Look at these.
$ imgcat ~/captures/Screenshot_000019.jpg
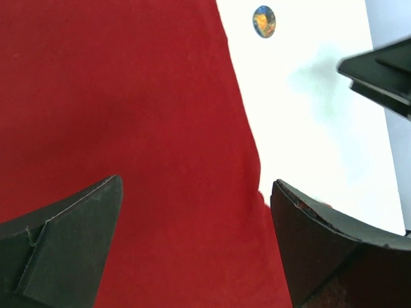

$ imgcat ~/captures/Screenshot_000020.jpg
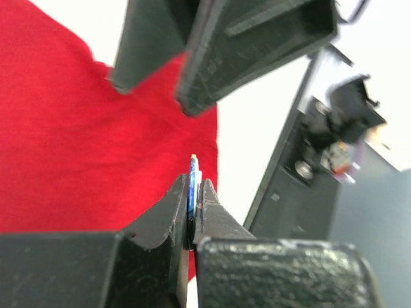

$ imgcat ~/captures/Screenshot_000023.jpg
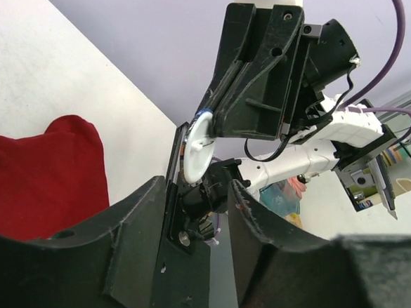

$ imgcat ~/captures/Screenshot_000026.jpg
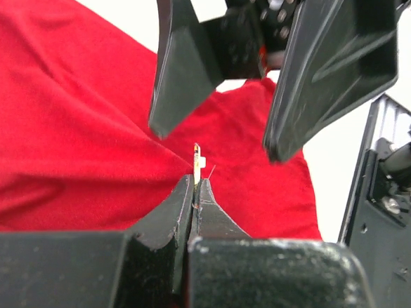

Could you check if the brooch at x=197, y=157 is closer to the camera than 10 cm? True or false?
false
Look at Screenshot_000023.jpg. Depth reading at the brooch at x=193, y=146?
14.6 cm
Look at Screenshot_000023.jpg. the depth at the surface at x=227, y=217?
73.0 cm
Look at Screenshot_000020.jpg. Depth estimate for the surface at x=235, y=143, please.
45.6 cm
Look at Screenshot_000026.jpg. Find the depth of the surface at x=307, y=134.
12.1 cm
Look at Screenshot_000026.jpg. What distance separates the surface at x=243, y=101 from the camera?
43.3 cm
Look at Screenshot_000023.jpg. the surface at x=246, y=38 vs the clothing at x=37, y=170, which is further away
the clothing at x=37, y=170
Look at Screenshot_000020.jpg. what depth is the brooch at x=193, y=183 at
11.9 cm
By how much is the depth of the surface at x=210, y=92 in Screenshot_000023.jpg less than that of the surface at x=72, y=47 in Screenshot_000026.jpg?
20.1 cm
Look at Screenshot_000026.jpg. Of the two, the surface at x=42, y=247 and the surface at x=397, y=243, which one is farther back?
the surface at x=397, y=243
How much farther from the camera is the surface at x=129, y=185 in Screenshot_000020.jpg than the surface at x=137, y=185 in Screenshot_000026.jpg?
6.8 cm
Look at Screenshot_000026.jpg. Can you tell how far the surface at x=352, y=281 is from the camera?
3.0 cm
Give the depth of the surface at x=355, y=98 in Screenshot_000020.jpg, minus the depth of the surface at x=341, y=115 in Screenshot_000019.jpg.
-9.7 cm
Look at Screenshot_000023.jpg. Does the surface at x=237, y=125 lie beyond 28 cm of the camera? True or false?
false
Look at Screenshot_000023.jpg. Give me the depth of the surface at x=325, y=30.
27.2 cm
